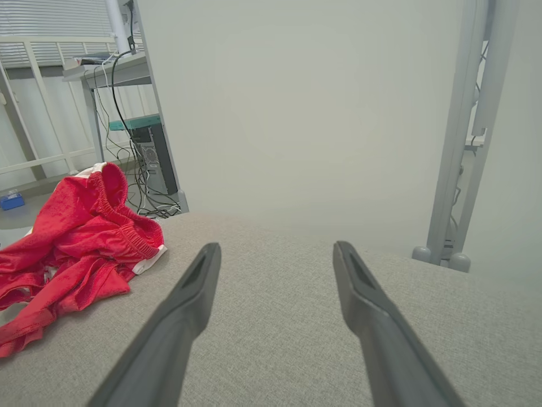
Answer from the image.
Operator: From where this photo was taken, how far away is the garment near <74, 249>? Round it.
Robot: 0.36 m
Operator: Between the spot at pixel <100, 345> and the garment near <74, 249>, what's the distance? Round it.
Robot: 0.15 m
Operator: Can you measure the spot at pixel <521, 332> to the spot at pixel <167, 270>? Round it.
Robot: 0.40 m
